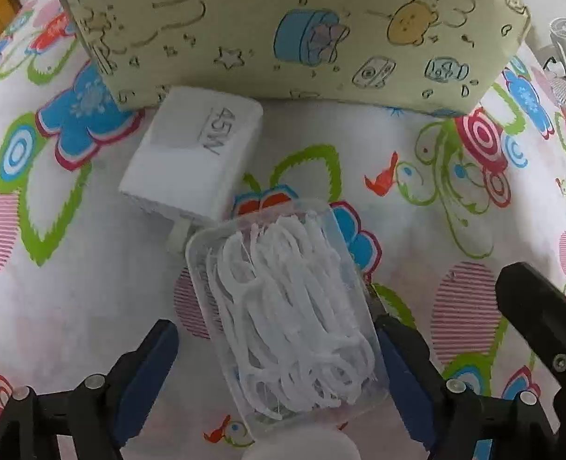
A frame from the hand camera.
Would you say the spot at pixel column 389, row 152 lies more than 0.2 m from where the camera is?
Answer: No.
Find the distance between the spot at pixel column 502, row 234 and the camera. [m]
Answer: About 0.141 m.
Which has the larger distance to the camera, the spot at pixel column 473, row 388 or the spot at pixel column 505, row 188?
Answer: The spot at pixel column 505, row 188 is farther.
Looking at this photo, is the spot at pixel column 240, row 226 farther from the camera than the spot at pixel column 423, row 175?
Answer: No.
